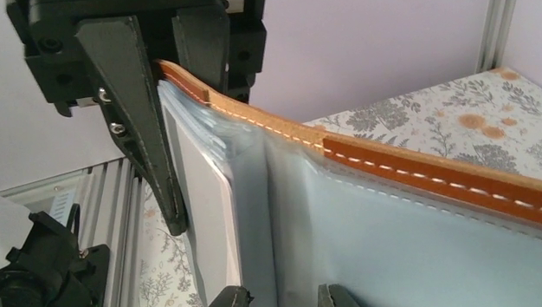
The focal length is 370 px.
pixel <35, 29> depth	137 millimeters.
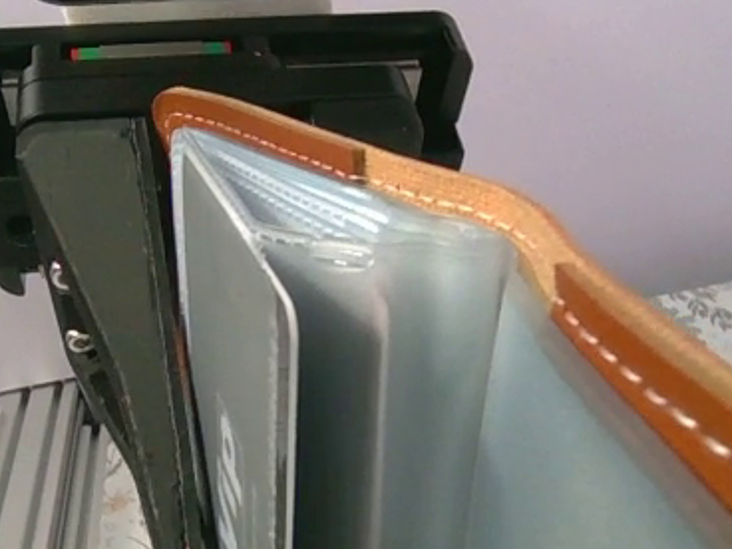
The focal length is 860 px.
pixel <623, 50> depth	672 millimeters.
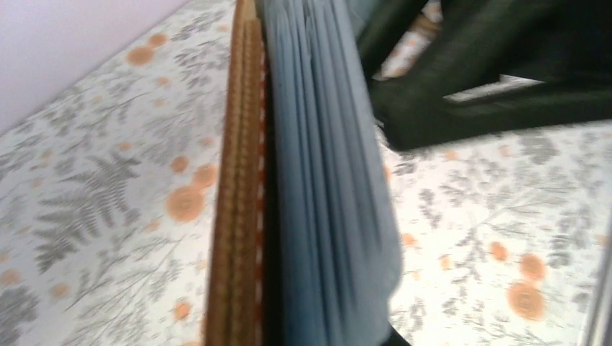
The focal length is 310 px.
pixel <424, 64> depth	71 millimeters.
